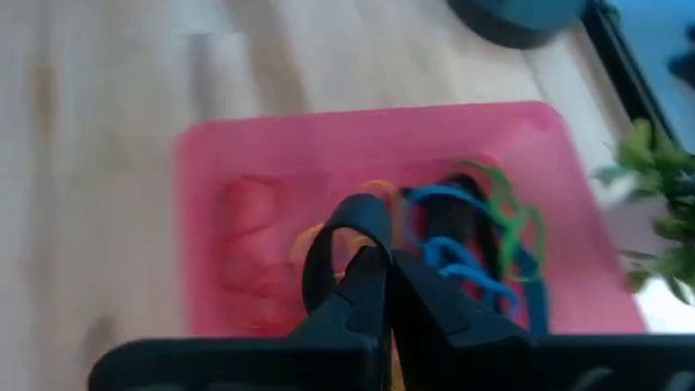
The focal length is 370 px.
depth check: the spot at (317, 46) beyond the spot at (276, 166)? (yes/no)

Yes.

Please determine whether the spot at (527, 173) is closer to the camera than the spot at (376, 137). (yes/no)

No.

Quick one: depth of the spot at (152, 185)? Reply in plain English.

I'd say 25.5 centimeters.

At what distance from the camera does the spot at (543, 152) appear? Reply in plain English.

Depth: 28.2 centimeters.

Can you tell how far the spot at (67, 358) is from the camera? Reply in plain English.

21.1 centimeters, roughly.

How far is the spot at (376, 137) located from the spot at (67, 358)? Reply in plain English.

Best guess: 22.9 centimeters.

